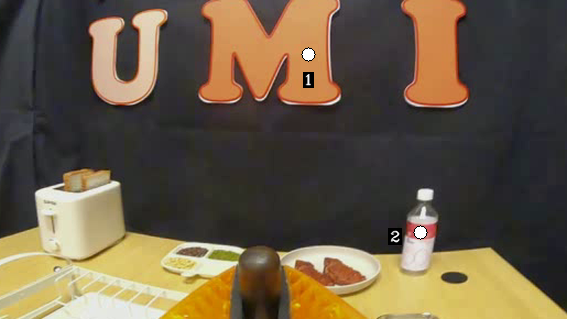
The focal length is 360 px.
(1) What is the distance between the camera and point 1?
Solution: Approx. 0.781 meters
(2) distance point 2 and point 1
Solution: Approx. 0.496 meters
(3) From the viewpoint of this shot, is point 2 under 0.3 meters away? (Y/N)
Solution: N
